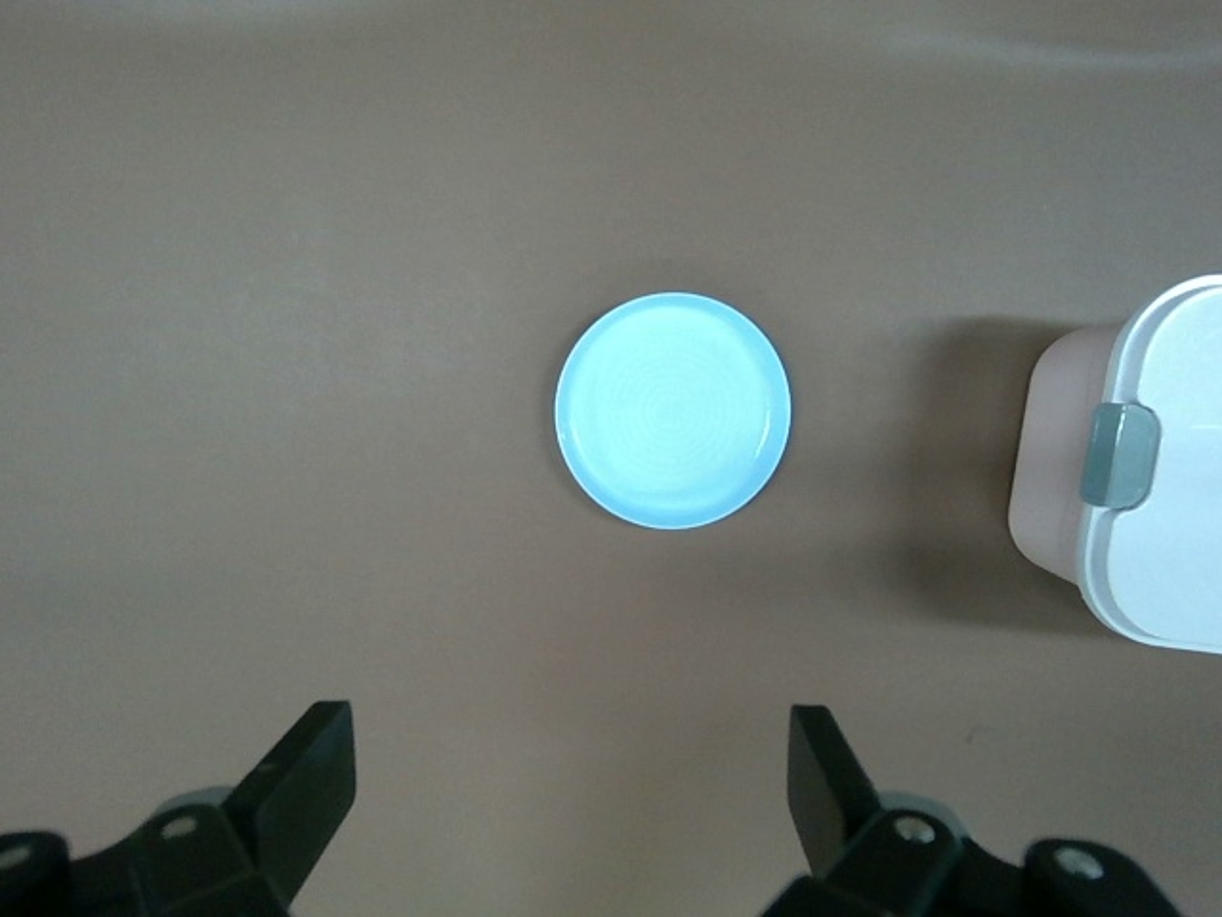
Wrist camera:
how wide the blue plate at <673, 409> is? The width across the blue plate at <673, 409> works out to 18.8 cm.
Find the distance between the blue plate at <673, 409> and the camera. The blue plate at <673, 409> appears at a camera distance of 59.5 cm.
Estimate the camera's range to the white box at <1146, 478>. The camera sees the white box at <1146, 478> at a depth of 45.7 cm.
